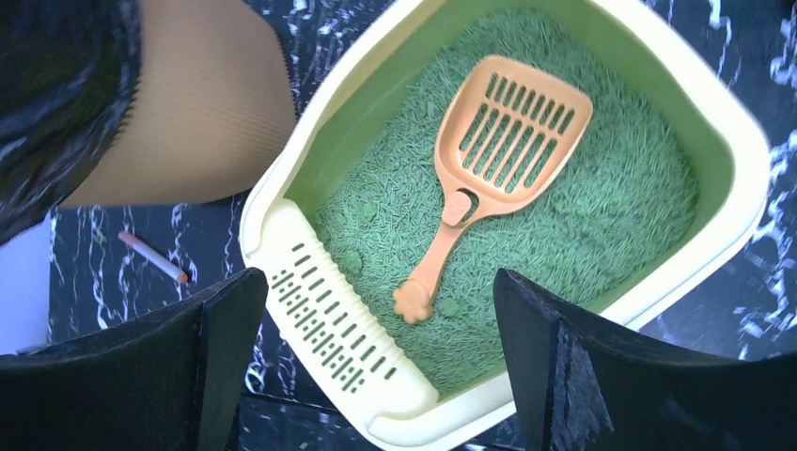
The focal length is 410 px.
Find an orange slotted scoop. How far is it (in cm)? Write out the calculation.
Pixel: (519, 115)
Edge pixels: (401, 315), (544, 72)
Apparent span = √((544 - 401)² + (315 - 72)²) = 282 px
True span ≈ 23.8 cm
Distance = focal length × true span / apparent span = 410 × 23.8 / 282 = 34.6 cm
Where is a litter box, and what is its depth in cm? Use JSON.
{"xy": [380, 392], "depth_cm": 32.3}
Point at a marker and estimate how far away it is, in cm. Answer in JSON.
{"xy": [156, 258], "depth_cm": 51.6}
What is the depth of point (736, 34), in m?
0.318
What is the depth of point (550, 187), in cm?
35.0
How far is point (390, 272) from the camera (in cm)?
40.1
